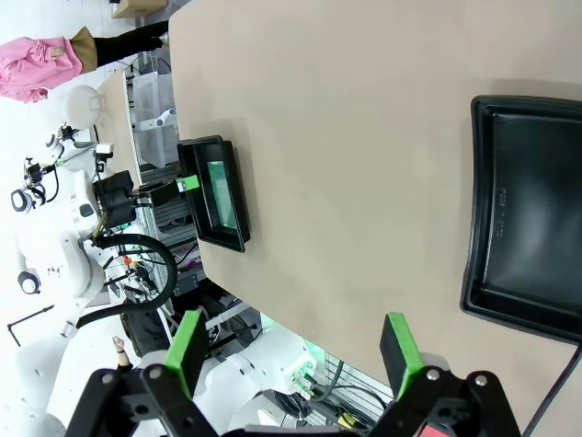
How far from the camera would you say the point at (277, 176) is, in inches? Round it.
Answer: 18 in
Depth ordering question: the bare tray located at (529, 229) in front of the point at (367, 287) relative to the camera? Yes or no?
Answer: yes
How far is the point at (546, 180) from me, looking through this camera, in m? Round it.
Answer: 0.21 m
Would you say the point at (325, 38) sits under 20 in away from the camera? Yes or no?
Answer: yes
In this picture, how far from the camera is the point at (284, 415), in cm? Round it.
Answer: 101 cm
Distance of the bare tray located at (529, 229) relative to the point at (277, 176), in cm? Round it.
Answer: 33 cm
